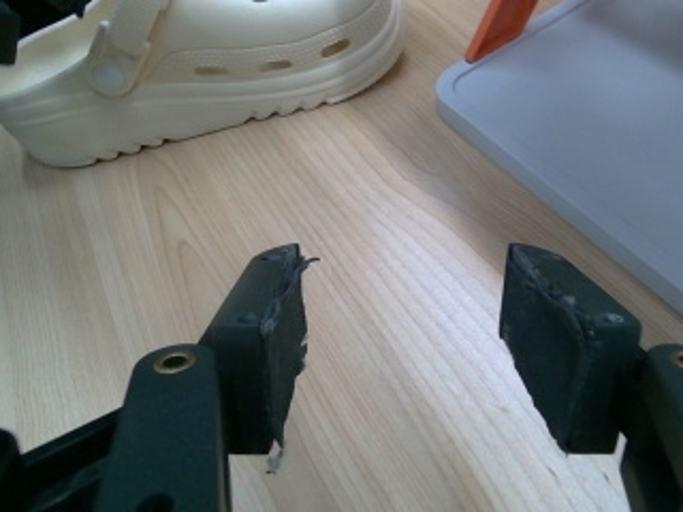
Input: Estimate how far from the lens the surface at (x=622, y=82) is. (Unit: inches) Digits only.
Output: 9
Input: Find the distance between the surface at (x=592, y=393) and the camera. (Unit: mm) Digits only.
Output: 73
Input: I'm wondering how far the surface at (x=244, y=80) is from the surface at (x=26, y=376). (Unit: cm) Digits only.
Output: 19
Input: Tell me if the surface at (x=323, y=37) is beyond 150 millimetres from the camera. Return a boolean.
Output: True
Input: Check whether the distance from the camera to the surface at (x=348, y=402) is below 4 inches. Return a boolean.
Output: False
